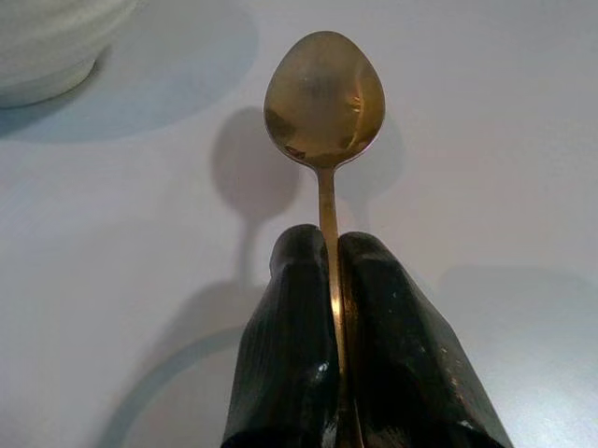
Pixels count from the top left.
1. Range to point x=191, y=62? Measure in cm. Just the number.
18.3
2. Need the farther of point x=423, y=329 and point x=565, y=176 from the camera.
point x=565, y=176
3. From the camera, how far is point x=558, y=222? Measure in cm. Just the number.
13.6
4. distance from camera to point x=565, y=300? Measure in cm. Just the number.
12.2
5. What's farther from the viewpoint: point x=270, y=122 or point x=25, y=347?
point x=270, y=122
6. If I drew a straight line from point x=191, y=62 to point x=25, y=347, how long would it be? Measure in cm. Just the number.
13.8
